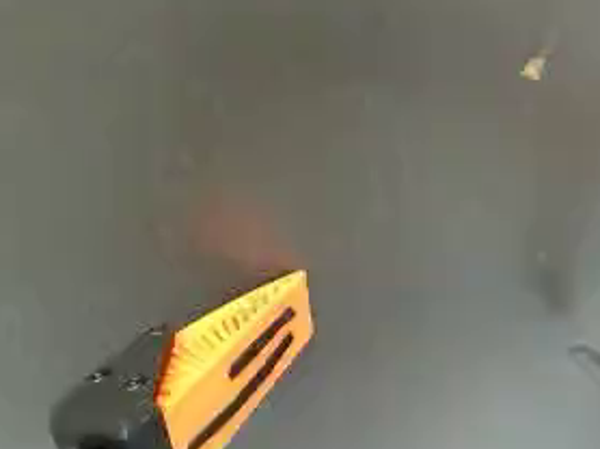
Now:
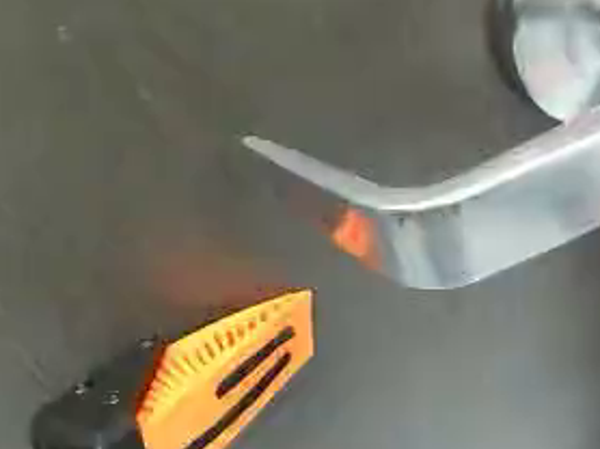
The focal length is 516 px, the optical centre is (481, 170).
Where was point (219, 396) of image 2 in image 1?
moved
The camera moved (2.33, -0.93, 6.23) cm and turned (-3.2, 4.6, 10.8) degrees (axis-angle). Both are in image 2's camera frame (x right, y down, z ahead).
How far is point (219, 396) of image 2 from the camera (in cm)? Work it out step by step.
In image 1: it moved, so can't triangulate
Depth ≈ 13.5 cm
